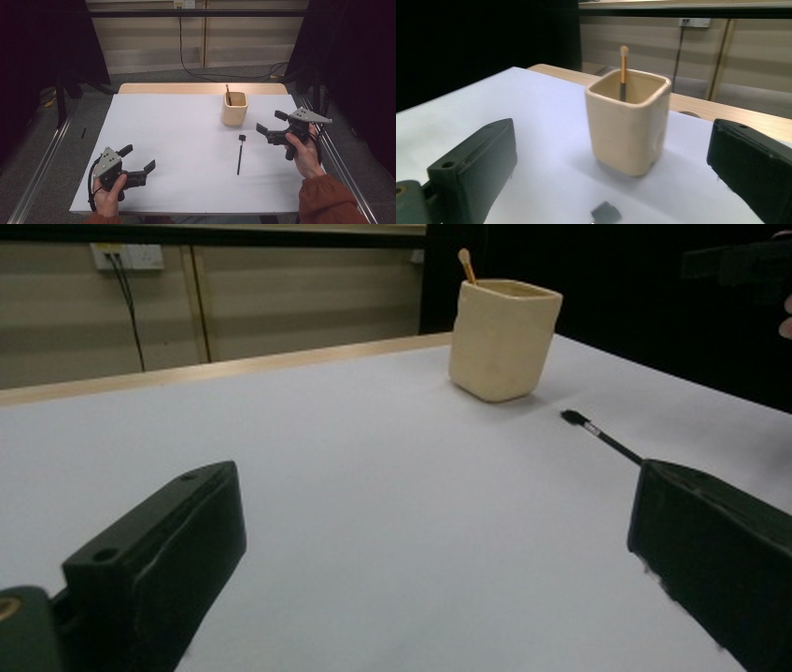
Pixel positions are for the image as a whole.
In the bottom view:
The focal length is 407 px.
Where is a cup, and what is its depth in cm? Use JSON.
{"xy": [503, 338], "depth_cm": 38.9}
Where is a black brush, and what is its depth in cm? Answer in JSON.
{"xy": [604, 437], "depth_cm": 38.7}
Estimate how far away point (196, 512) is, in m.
0.07
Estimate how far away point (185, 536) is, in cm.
6.9
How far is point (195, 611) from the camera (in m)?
0.07
